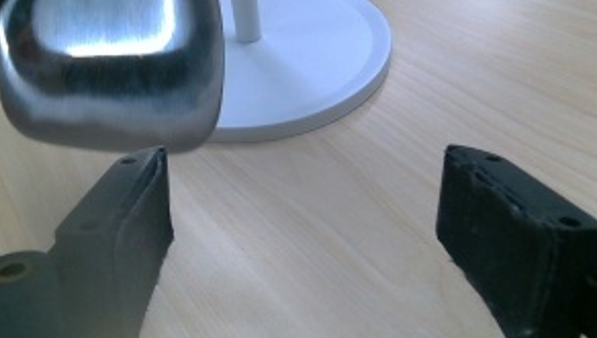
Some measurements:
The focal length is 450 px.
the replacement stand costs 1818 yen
Is it the case that the spot at pixel (x=534, y=336) is closer to the camera than the spot at pixel (x=268, y=291)? Answer: Yes.
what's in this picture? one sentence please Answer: a close view of a light wood-grain surface with a round white base and post on it, a shiny metal object at the upper left, and two dark gripper fingers at the sides.
Depth-wise, which is further back, the spot at pixel (x=401, y=336) or the spot at pixel (x=420, y=238)? Answer: The spot at pixel (x=420, y=238).
farther from camera: the spot at pixel (x=559, y=279) or the spot at pixel (x=334, y=250)? Answer: I'd go with the spot at pixel (x=334, y=250).
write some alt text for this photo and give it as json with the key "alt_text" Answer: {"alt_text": "two dark gripper fingers open over a pale wooden surface, with a shiny metal object and a round white stand base behind them"}
How far does the point at (x=103, y=58) lie from the point of view of this shot? Answer: That's 152 millimeters.
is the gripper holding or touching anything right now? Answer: no, the fingers are open with nothing gripped between them.
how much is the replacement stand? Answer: 1818 yen
